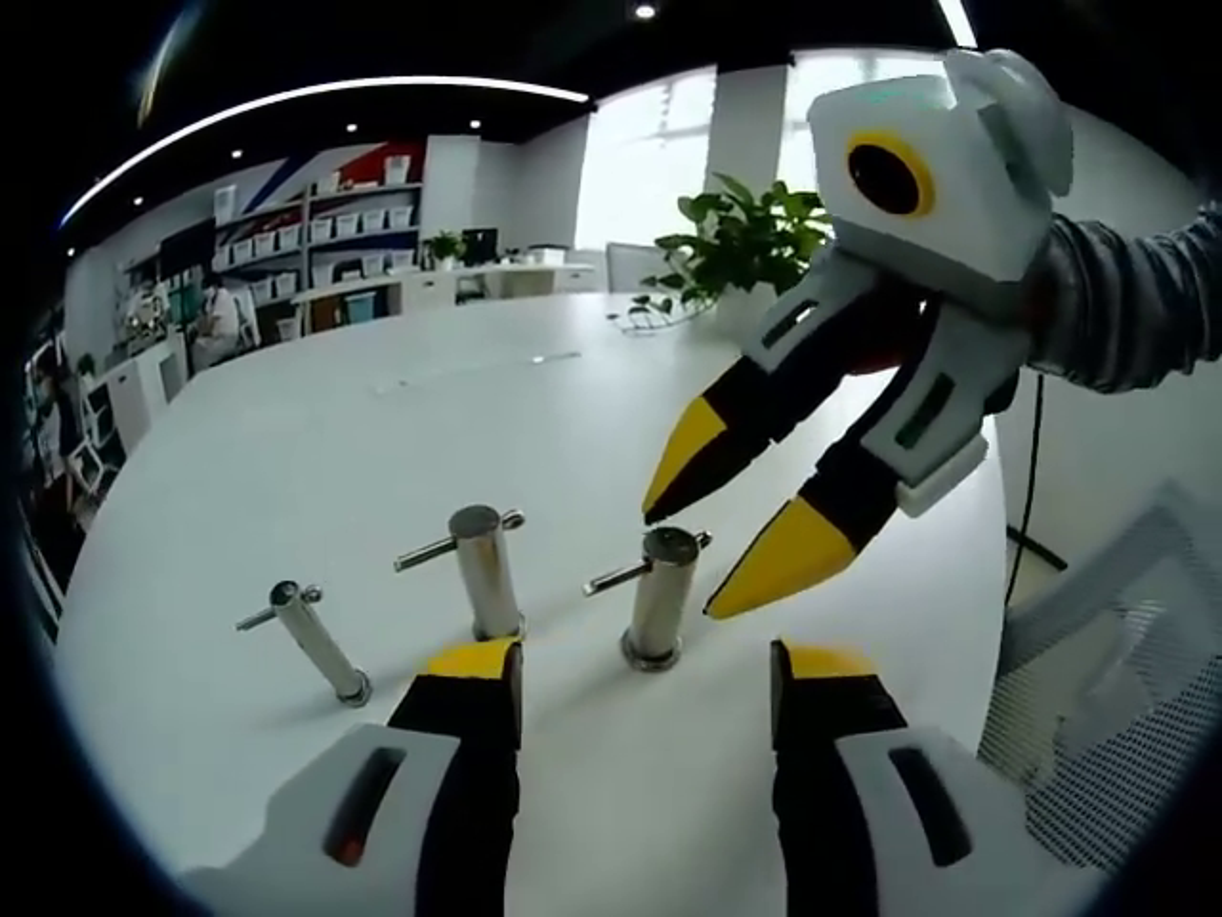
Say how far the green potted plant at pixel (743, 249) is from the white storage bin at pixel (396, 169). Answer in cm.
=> about 517.4 cm
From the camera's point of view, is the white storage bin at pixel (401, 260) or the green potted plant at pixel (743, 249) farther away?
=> the white storage bin
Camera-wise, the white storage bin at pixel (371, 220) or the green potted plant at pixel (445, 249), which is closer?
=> the green potted plant
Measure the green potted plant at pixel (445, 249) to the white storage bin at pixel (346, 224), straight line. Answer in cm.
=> about 218.5 cm
